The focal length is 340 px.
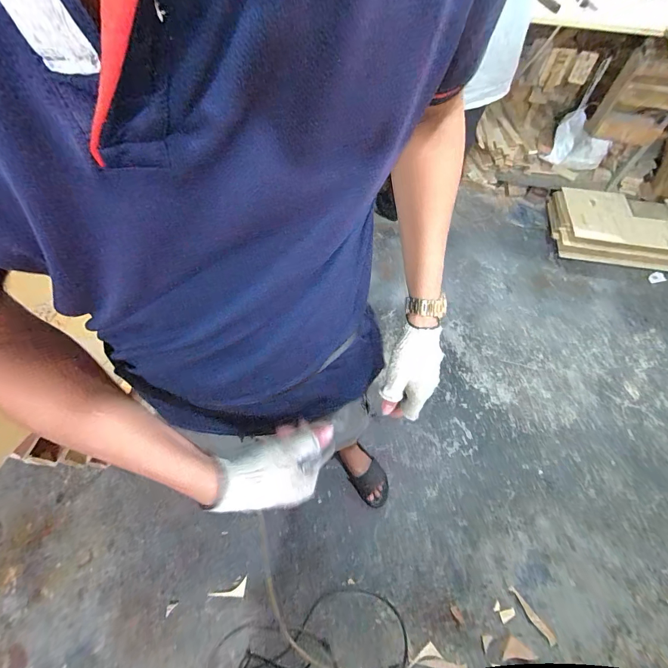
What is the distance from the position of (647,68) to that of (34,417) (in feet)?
6.540

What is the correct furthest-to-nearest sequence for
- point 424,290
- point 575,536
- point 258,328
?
1. point 575,536
2. point 424,290
3. point 258,328

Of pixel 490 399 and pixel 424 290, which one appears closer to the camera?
pixel 424 290

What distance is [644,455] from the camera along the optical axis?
3.697 ft

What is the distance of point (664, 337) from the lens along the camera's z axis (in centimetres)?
132.0

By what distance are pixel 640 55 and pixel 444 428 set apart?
5.055ft

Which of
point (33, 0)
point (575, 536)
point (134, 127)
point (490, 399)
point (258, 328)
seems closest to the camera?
point (33, 0)

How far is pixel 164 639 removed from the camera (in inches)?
38.37

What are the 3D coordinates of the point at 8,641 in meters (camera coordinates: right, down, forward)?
(-0.928, 0.875, 0.979)

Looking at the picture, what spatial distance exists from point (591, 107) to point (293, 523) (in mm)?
2191

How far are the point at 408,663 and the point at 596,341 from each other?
50.03 inches

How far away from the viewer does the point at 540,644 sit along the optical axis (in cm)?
93.3

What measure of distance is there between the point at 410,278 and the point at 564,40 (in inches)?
62.61

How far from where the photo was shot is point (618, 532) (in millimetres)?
1036

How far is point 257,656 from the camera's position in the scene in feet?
3.136

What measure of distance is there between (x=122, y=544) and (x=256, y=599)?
1.478ft

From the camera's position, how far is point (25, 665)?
0.953 metres

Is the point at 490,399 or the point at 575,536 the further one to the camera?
the point at 490,399

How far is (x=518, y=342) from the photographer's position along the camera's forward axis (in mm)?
1383

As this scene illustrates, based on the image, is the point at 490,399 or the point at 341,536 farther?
the point at 490,399

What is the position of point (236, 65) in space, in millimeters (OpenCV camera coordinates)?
(-38, -106, 136)

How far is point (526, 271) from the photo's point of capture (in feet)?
5.132

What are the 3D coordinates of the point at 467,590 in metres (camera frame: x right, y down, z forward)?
(0.393, 0.752, 1.009)
